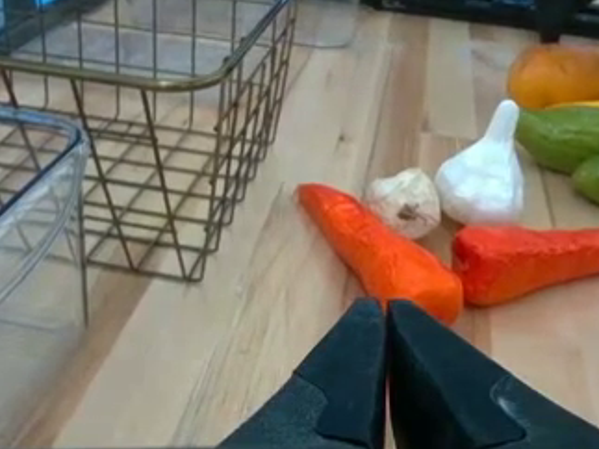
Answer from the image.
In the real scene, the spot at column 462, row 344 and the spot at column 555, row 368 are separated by 23 cm, point to point.
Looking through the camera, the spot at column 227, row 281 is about 32 cm away.
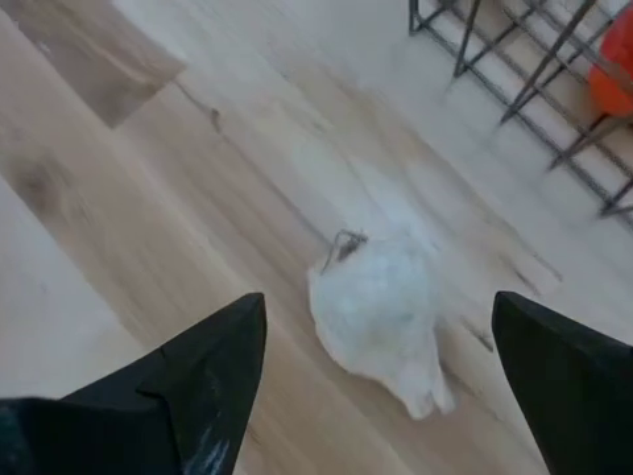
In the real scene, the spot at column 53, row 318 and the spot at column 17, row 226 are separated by 4 cm, point to point.
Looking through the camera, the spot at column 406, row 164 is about 17 cm away.
